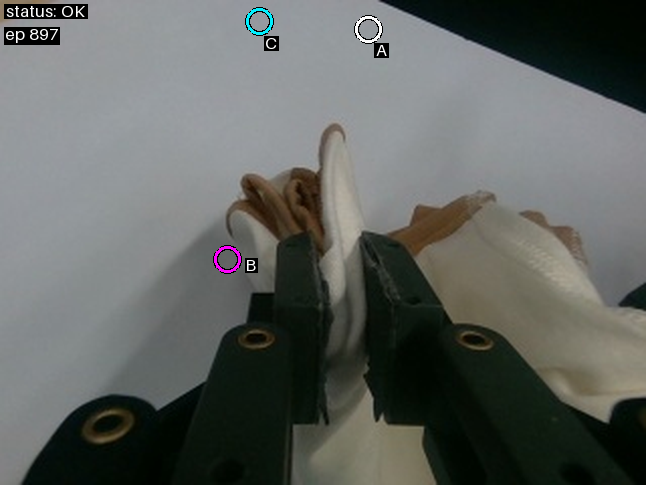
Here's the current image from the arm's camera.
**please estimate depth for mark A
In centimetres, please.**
36.0 cm

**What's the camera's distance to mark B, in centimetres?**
20.0 cm

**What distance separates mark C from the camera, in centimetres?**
33.2 cm

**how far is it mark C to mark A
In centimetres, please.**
9.0 cm

